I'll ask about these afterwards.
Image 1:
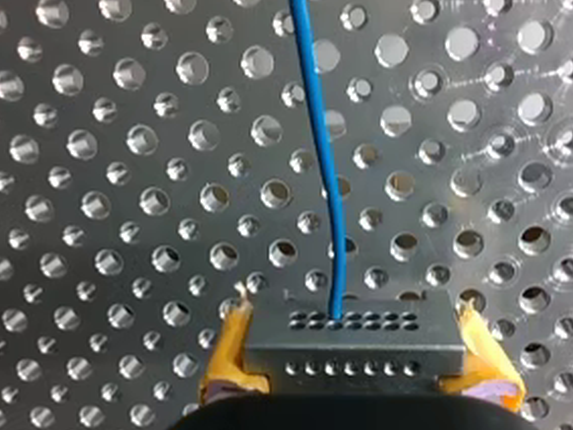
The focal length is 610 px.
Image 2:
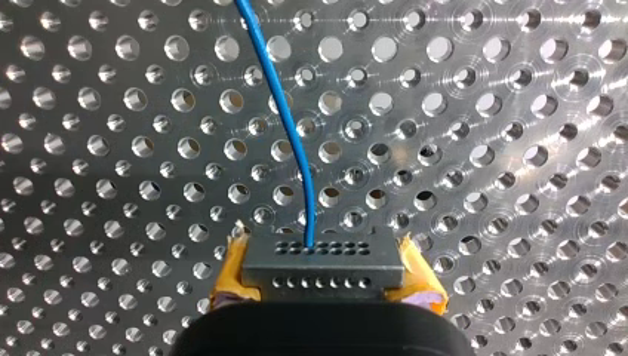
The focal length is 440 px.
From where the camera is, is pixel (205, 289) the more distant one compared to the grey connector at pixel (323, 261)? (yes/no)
yes

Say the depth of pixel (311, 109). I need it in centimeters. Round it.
18

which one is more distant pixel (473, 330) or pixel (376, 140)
pixel (473, 330)

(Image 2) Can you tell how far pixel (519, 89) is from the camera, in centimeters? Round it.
17

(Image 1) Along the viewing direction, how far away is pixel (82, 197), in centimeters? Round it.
21

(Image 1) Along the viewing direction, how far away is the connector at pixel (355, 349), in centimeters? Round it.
11

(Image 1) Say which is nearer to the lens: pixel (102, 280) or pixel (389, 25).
pixel (389, 25)

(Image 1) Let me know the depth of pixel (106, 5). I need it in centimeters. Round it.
19

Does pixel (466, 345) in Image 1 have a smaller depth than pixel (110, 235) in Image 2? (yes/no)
yes

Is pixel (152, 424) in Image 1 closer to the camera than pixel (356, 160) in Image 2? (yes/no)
no

